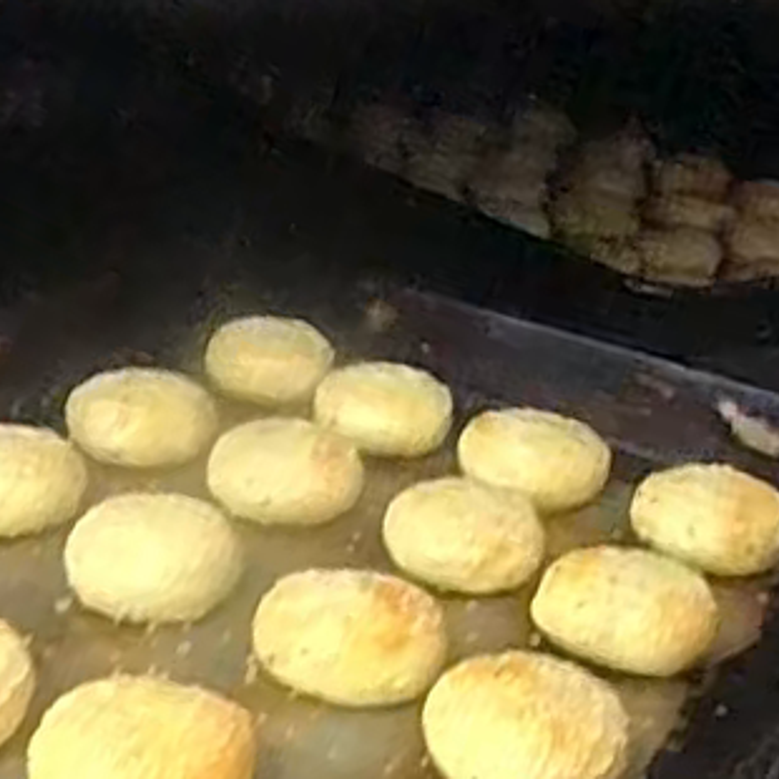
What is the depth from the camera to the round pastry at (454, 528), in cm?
56.6
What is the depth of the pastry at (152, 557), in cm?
53.1
